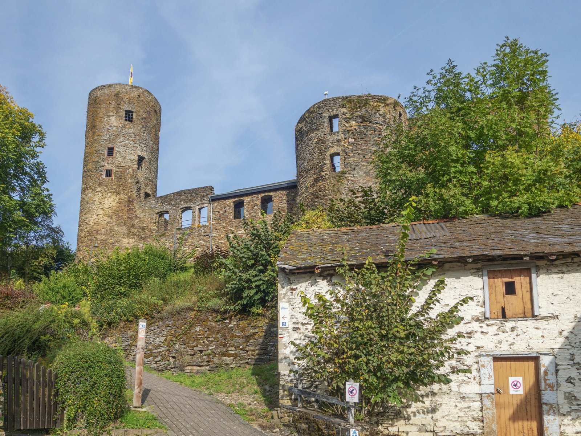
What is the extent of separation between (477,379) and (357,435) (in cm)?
331

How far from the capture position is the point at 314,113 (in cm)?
2594

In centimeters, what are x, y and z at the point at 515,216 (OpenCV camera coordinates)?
(561, -5, 1280)

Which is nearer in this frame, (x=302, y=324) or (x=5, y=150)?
(x=302, y=324)

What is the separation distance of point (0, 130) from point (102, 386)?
1866 cm

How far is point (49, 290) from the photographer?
21.2 m

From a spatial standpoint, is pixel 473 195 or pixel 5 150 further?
pixel 5 150

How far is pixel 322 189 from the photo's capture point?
24266mm

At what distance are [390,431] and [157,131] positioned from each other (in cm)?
3030

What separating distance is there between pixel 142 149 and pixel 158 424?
89.1 feet

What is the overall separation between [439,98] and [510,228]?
27.6 feet

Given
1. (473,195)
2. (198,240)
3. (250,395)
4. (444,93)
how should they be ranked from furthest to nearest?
(198,240), (444,93), (473,195), (250,395)

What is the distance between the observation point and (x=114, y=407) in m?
9.32

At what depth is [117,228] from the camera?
32594mm

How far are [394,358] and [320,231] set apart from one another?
526 cm

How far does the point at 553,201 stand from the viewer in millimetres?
12695

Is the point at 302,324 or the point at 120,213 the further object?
the point at 120,213

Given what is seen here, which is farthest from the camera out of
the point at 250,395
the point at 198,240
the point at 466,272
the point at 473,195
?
the point at 198,240

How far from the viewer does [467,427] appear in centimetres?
984

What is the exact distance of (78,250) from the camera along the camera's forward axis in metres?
32.5

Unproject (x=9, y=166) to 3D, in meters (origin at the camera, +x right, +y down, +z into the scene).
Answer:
(-13.29, -2.42, 24.25)

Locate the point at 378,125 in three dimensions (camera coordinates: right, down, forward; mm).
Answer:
(4345, -4568, 25219)

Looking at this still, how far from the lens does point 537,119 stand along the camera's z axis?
52.6 ft
